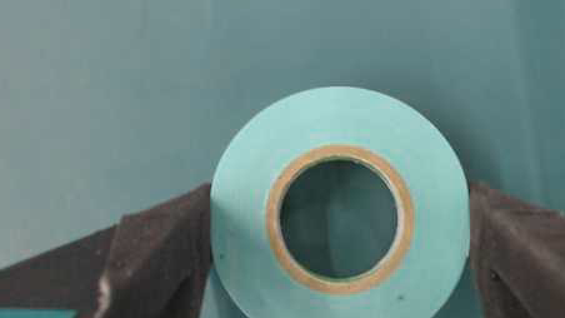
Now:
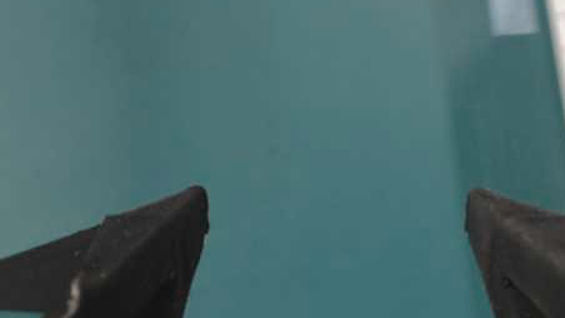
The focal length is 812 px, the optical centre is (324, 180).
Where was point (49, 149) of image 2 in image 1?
out of view
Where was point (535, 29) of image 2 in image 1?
out of view
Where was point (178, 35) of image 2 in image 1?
out of view
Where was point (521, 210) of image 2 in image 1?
on the gripper
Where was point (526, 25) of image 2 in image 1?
out of view
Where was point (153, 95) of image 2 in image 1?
out of view
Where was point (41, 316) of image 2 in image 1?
on the gripper
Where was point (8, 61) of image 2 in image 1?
out of view
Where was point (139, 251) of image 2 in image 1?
on the gripper
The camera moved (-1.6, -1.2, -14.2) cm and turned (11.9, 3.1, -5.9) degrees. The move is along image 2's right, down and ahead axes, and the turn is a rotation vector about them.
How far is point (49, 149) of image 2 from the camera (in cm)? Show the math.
Same point in image 1: out of view, so can't triangulate
Depth by eye: about 31.8 cm
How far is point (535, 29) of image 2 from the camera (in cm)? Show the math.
Same point in image 1: out of view, so can't triangulate
Depth by eye: about 35.4 cm
